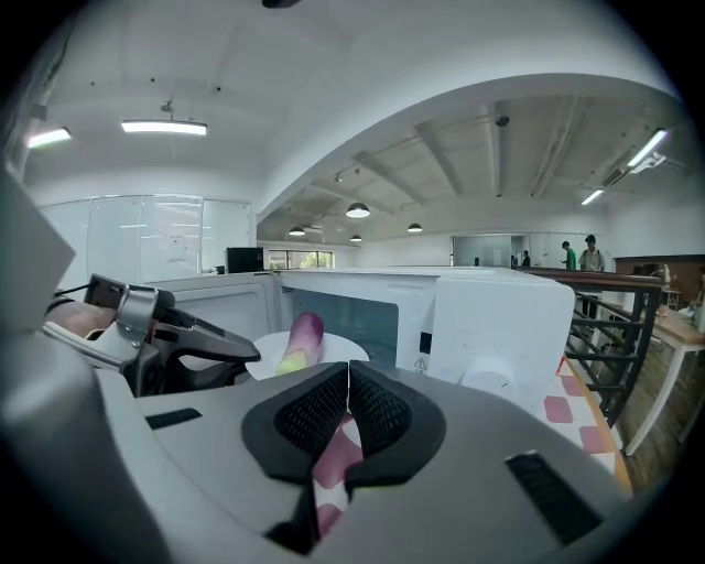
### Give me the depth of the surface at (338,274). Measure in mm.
about 229 millimeters

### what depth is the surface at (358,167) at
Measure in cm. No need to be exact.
about 361 centimeters

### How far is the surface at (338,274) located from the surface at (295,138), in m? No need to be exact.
about 2.88 meters

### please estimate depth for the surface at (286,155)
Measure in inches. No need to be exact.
about 86 inches

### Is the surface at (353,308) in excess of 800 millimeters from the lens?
nope

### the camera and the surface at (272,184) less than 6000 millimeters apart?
yep

